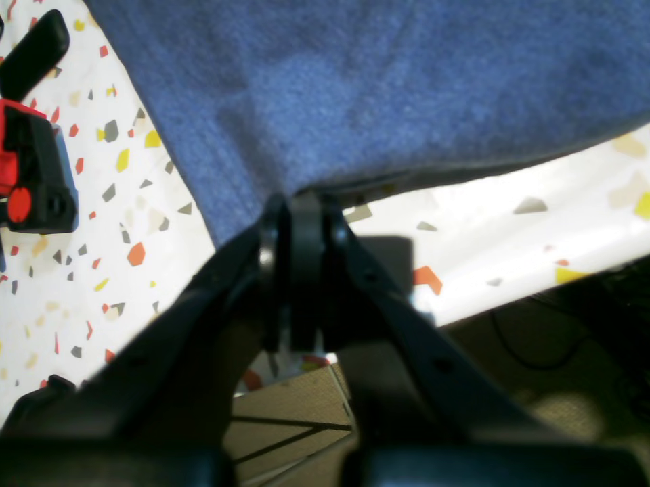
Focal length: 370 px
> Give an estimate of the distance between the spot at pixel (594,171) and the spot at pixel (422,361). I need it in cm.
10.7
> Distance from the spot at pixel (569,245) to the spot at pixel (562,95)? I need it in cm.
4.8
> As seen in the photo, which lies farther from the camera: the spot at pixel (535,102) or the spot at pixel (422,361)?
spot at pixel (535,102)
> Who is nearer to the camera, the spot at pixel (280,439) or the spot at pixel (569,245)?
spot at pixel (569,245)
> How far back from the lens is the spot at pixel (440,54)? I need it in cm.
13.4
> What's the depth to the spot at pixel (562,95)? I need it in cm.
12.1
